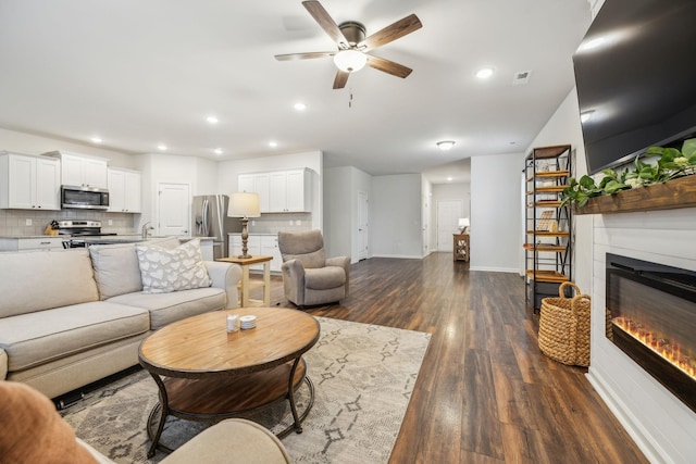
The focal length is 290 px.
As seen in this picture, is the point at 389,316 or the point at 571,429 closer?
the point at 571,429

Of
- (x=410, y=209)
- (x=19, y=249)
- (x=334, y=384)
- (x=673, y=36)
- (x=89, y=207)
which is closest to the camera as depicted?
(x=673, y=36)

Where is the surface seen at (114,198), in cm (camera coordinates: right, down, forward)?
(-453, -65, 568)

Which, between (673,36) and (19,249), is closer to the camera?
(673,36)

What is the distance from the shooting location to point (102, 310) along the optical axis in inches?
81.3

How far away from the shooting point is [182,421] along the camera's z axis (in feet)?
5.30

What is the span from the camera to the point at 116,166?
234 inches

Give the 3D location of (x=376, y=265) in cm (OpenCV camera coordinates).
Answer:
(73, 85, 738)

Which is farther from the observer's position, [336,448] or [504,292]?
[504,292]

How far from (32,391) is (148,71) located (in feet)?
11.1

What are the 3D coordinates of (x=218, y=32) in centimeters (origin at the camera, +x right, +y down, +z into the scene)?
(-102, -157, 229)

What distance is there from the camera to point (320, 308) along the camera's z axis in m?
3.74

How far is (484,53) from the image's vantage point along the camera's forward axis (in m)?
2.58

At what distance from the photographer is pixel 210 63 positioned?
2.74 metres

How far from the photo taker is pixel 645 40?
1.36m

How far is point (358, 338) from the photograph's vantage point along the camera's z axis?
2.73 meters

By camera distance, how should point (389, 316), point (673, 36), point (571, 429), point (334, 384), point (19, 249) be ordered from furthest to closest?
point (19, 249)
point (389, 316)
point (334, 384)
point (571, 429)
point (673, 36)

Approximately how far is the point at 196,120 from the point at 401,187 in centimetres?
607

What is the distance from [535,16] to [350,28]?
1339 millimetres

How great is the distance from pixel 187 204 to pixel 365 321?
5169mm

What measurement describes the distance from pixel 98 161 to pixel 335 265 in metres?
4.89

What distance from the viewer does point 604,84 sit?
174cm

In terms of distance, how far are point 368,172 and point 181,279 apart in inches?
264
